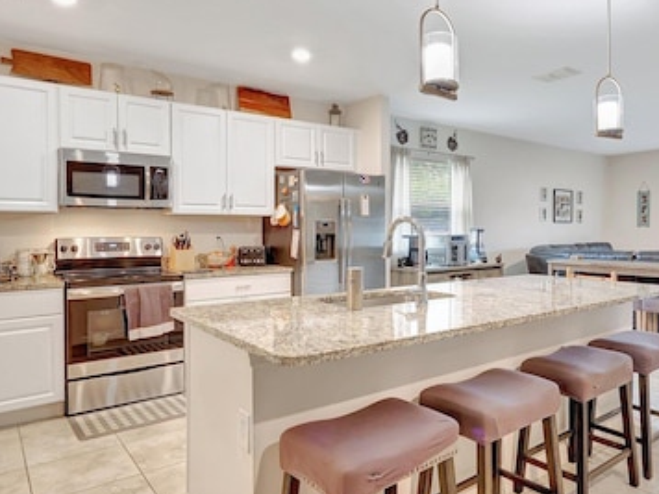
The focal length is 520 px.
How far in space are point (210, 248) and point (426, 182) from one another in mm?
2884

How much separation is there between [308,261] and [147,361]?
4.78 feet

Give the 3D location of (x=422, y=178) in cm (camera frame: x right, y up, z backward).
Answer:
(117, 85, -628)

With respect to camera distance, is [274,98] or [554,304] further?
[274,98]

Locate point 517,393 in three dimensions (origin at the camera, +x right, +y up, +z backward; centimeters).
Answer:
(70, -54, -186)

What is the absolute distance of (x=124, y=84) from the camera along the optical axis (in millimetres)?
4208

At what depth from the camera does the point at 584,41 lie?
3.40 m

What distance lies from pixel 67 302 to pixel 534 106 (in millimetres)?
4606

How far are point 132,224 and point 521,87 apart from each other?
3585 mm

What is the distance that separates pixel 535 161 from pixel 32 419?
6.92 metres

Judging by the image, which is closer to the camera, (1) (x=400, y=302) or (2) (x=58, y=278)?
(1) (x=400, y=302)

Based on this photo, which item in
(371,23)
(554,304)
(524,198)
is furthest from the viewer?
(524,198)

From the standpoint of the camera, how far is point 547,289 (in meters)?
2.70

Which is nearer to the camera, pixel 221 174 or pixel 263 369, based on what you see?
pixel 263 369

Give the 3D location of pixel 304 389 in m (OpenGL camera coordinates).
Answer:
(-0.08, -0.48, -1.78)

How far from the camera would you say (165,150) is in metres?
4.13

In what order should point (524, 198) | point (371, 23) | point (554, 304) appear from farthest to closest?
point (524, 198)
point (371, 23)
point (554, 304)

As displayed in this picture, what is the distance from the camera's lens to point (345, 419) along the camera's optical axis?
165 cm

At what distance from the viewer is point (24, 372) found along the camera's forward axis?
3.44 meters

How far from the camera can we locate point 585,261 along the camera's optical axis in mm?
5029

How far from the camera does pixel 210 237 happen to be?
4.70 meters

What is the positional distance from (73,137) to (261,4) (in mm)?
1727

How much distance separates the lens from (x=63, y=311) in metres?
3.53
